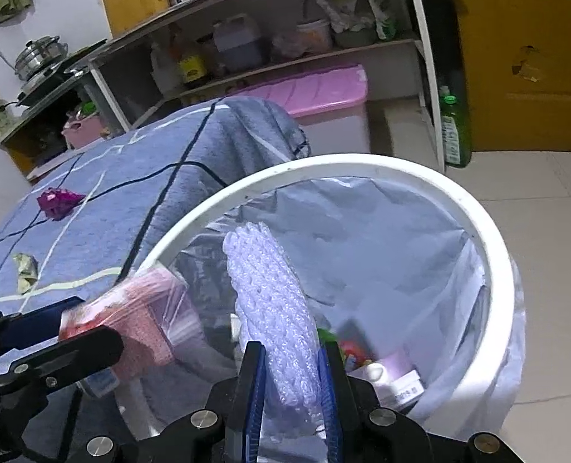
Between the green bottle seen at column 455, row 128 and the bin seen at column 497, row 250, the object deeper in the scene is the green bottle.
Straight-line distance, point column 324, row 188 to the bin seen at column 497, row 250: 15.3 cm.
The direct distance between point column 445, row 168 and the green bottle seen at column 455, row 128 works out to 15.1 cm.
Between point column 334, row 75 and point column 188, row 388, the object deeper in the scene is point column 334, row 75.
Of point column 445, row 168 and point column 382, row 86, the camera is closer to point column 445, row 168.
The distance between the lens and point column 324, row 188 is 27.7 cm.
Relative to the camera, point column 184, row 35 sits at a depth of 113.0 cm.
The depth of point column 301, row 153 is 55.2 cm.
